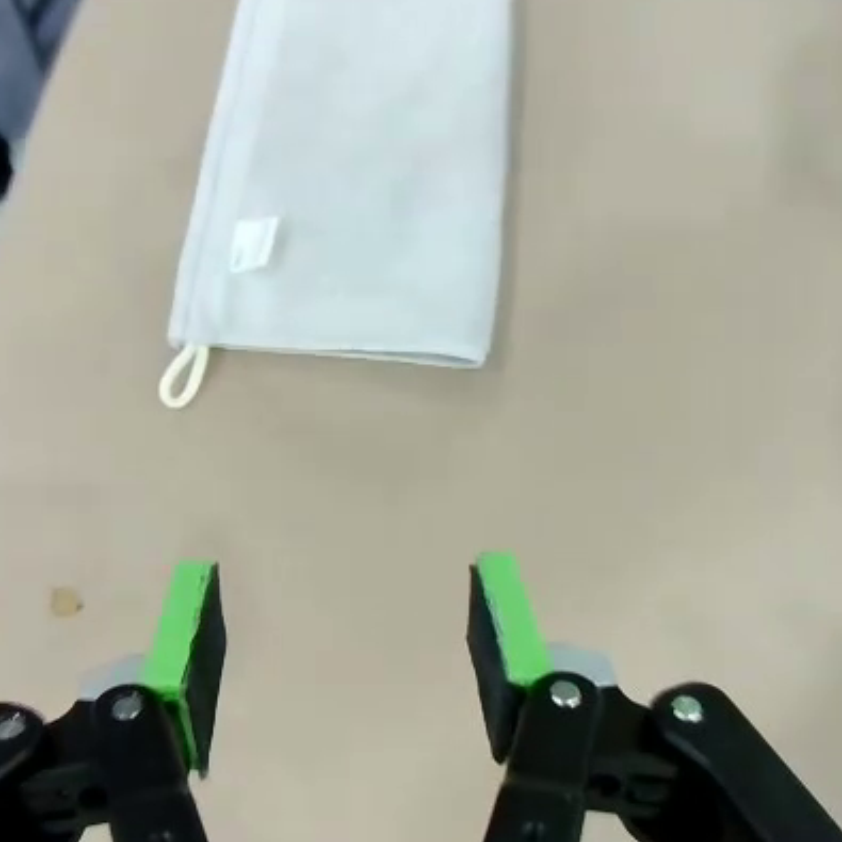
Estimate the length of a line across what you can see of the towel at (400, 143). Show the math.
Actual span ~ 17.6 cm
Endpoints: (210, 131), (505, 151)
Apparent span = sqrt((505 - 210)**2 + (151 - 131)**2) = 296 px
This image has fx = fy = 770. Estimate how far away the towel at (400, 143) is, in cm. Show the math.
Depth = focal length * actual span / apparent span = 770 * 17.6 / 296 = 45.8 cm
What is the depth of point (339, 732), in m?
0.361
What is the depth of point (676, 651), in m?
0.357
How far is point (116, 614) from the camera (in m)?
0.383
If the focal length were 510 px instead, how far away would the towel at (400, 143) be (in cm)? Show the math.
Depth = focal length * actual span / apparent span = 510 * 17.6 / 296 = 30.3 cm
